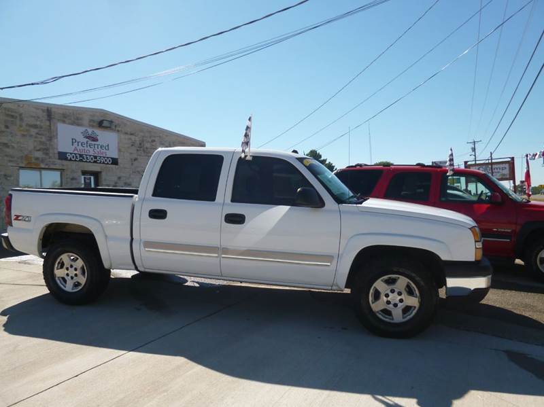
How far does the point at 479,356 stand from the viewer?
3.66m

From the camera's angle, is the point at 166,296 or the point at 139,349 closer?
the point at 139,349

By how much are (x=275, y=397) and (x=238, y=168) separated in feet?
8.06

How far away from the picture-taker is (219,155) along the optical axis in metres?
4.61

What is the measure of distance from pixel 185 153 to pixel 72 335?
227 cm

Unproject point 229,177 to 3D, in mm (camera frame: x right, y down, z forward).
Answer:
(-477, -298, 4484)

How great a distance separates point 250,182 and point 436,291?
2215 mm

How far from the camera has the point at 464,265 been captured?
12.9 feet

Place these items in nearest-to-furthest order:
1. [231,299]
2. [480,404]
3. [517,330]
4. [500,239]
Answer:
[480,404]
[517,330]
[231,299]
[500,239]

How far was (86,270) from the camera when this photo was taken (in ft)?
15.9

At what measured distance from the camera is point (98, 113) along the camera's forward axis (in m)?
16.3

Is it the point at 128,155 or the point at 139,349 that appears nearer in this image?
the point at 139,349

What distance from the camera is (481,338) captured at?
412 centimetres

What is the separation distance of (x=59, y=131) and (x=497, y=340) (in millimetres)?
15403

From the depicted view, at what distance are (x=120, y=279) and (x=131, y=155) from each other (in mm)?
12681

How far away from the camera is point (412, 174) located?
7.03 m

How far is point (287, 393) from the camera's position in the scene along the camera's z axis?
2.96 metres

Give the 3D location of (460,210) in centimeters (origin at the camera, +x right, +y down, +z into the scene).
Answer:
(317, 13, 671)

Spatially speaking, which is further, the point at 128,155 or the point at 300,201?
the point at 128,155

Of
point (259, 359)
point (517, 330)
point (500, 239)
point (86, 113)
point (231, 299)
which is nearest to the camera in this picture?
point (259, 359)

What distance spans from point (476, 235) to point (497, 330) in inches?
45.8

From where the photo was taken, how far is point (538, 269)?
6.29m

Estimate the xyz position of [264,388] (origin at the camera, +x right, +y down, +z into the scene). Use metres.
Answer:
(-0.06, 1.40, 3.02)
